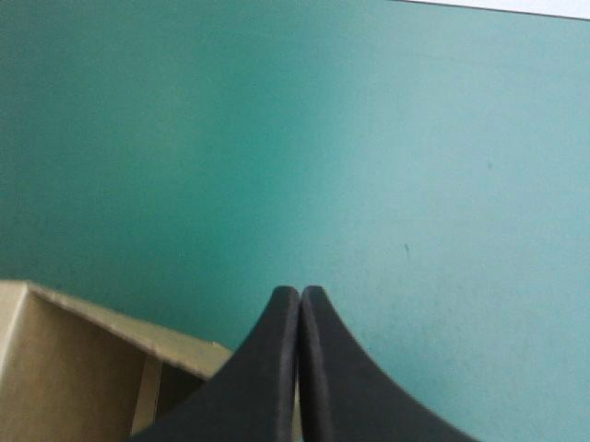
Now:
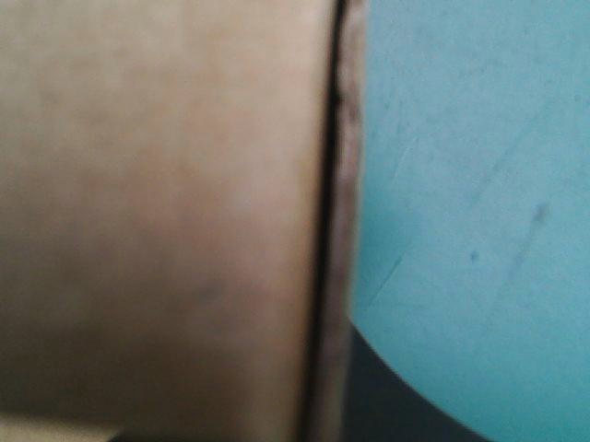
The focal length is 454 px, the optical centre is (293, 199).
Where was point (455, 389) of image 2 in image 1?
out of view
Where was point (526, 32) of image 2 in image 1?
[394, 329]
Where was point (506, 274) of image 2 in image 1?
out of view
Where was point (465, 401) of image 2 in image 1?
out of view
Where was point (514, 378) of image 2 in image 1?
out of view
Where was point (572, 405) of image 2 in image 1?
out of view
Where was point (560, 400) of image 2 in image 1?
out of view
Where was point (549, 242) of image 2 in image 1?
out of view
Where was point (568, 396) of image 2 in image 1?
out of view
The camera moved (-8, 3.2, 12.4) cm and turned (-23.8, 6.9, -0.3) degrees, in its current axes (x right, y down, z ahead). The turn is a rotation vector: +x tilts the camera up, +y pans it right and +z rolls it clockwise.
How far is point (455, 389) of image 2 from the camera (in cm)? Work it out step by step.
In image 1: out of view, so can't triangulate
Depth by eye ≈ 23.8 cm
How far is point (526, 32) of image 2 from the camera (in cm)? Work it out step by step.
In image 1: (394, 329)
Lens distortion: small
Without the rotation = (394, 329) rotated by (23.8, -6.9, 0.3) degrees = (335, 136)
Shift in x = 335 − 526 = -191 px
Pixels from centre = 335 − 293 = 42 px
Depth = (focal length × move right − pixels from centre × move ahead) ÷ shift = (454 × (-8) − 42 × 12.4) ÷ (-191) = (-3632 − 520.8) ÷ (-191) = -4152.8 ÷ (-191) = 21.7 cm
